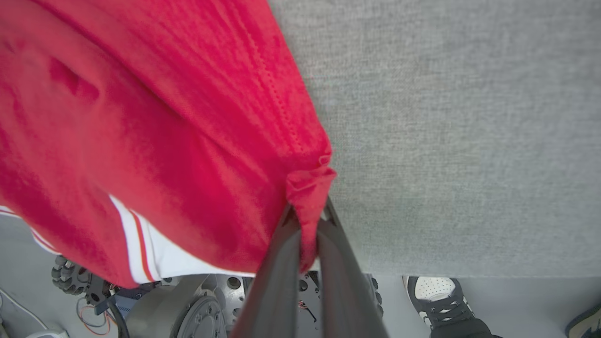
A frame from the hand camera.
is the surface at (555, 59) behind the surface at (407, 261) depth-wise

no

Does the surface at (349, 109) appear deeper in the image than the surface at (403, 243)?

no

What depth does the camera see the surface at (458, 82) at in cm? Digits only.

9.4

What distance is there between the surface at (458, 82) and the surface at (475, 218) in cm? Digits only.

6.8

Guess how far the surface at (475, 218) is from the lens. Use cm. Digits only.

11.6

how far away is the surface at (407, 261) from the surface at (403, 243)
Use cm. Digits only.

1.3

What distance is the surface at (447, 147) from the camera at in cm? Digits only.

10.4

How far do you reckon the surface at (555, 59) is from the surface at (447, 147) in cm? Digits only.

5.2

